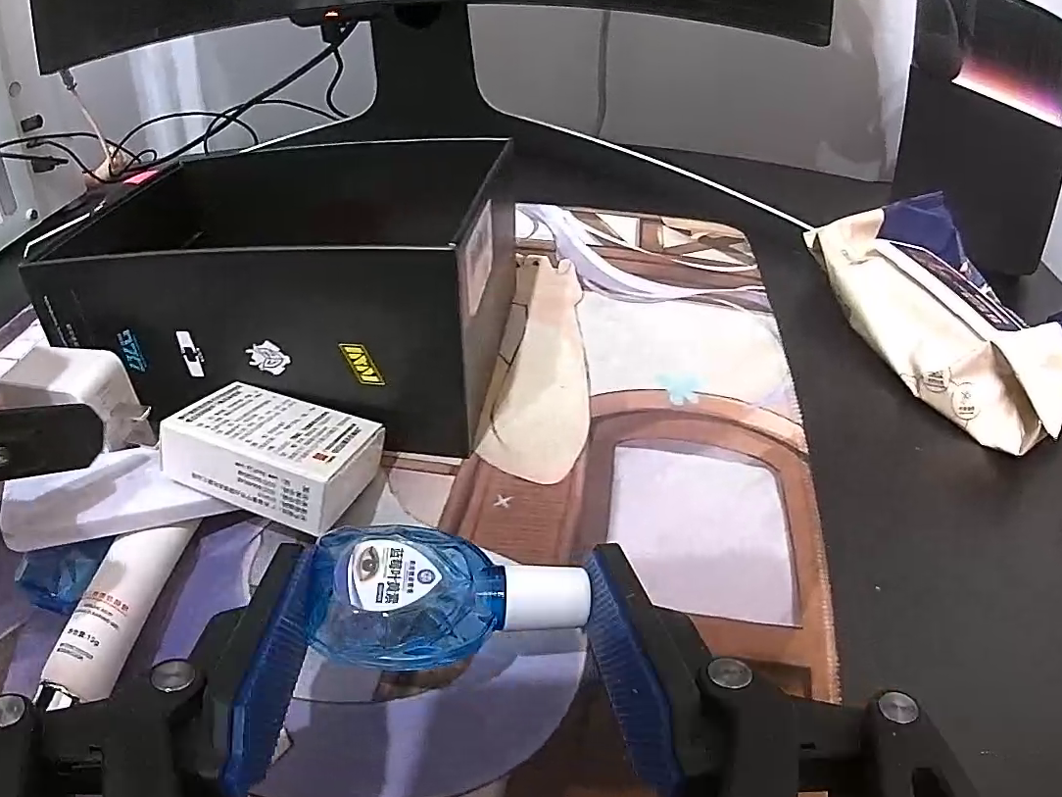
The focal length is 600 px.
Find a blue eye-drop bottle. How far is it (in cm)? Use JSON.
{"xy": [403, 597], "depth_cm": 10.7}
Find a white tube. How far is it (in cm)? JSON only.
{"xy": [98, 637], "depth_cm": 12.7}
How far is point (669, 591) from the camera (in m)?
0.148
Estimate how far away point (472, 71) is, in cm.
45.6
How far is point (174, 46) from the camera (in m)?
0.567
